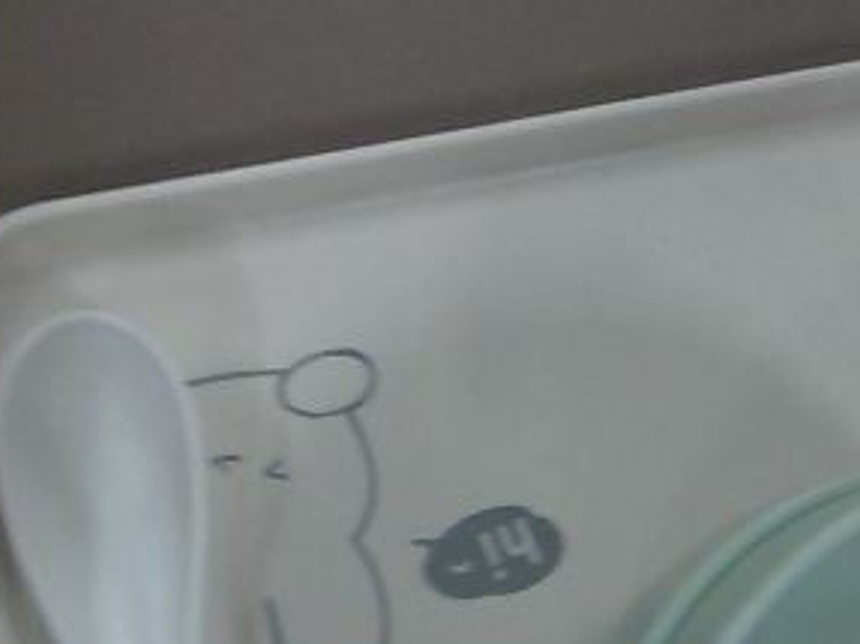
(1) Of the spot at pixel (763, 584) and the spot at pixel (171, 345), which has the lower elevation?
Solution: the spot at pixel (171, 345)
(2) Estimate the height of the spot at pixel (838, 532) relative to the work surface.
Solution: 5.1 cm
